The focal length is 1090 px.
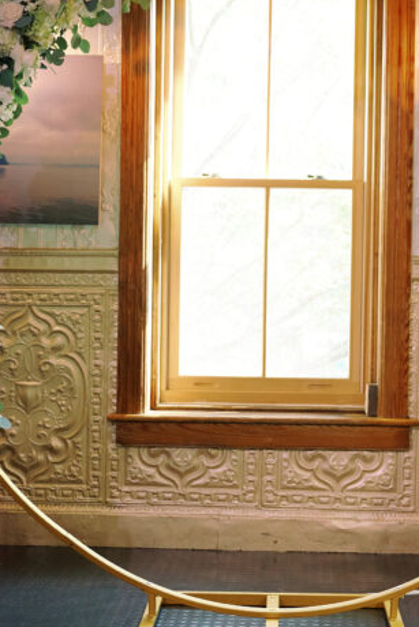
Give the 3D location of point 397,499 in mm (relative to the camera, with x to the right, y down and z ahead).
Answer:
(882, 869, 5128)

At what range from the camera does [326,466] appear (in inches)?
203

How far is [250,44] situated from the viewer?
527cm

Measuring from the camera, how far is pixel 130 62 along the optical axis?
5.10 metres

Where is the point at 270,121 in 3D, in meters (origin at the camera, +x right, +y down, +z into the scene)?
(0.30, -0.94, 5.28)

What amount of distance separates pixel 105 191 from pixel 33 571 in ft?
5.71

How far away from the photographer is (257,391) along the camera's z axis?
210 inches

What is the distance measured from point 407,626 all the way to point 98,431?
176cm

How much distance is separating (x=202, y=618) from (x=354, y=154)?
2.27 m

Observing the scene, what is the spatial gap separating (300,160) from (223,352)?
1.01m

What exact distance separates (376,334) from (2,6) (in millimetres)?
2466

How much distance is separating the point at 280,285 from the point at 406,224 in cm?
69

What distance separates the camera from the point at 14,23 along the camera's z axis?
3.55 meters

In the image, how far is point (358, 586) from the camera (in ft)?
15.1

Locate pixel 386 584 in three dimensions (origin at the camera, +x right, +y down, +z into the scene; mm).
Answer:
(748, 1135, 4635)

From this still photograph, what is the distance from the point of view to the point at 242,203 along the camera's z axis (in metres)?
5.30

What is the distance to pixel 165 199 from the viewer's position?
532 cm

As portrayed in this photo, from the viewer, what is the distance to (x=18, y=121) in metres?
5.12
